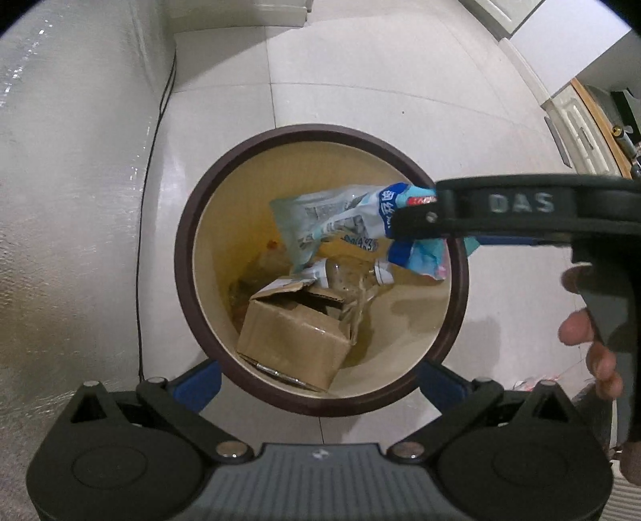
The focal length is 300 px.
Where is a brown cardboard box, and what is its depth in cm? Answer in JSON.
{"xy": [297, 332], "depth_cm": 22.5}
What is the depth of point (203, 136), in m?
0.482
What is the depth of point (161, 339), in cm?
41.0
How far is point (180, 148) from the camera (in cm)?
46.8
